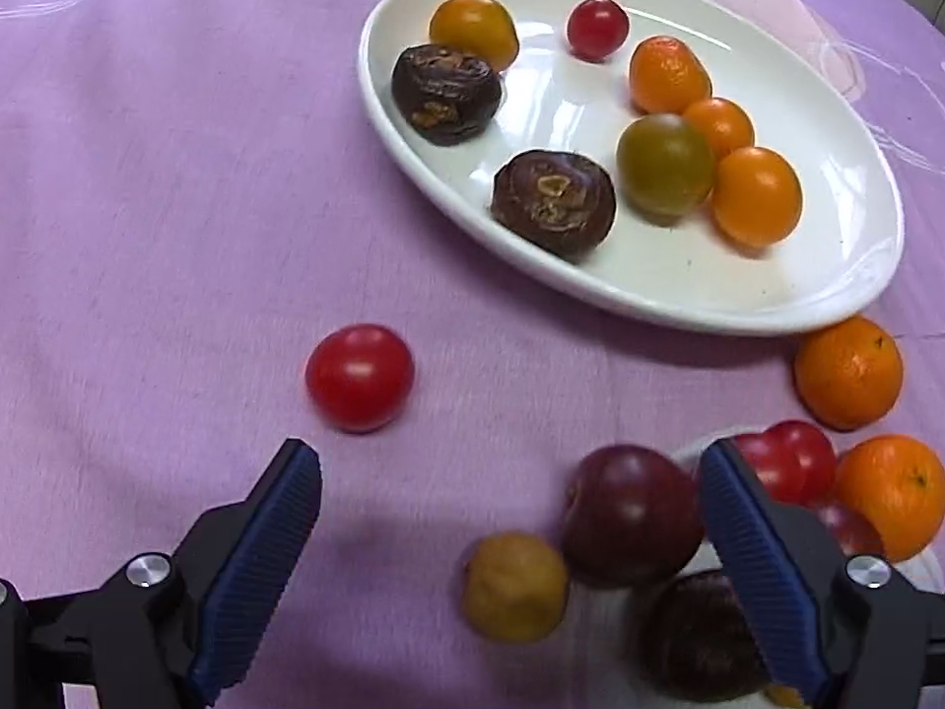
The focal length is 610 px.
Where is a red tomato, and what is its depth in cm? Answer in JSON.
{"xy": [359, 378], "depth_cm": 15.4}
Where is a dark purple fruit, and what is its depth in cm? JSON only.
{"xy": [631, 514], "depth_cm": 13.8}
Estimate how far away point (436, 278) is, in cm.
20.1
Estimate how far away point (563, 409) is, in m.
0.18
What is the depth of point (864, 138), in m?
0.27
